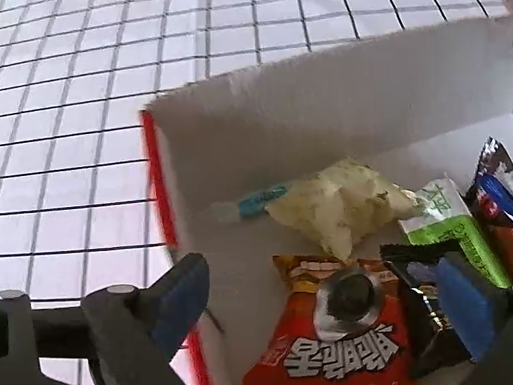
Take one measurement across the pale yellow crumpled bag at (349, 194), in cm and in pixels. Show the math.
Physical span ≈ 6.1 cm
Edge pixels: (318, 245), (368, 166)
Span in the image = sqrt((368 - 318)^2 + (245 - 166)^2) = 93 px
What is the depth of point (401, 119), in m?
0.37
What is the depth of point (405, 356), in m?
0.26
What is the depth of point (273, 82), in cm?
30.2
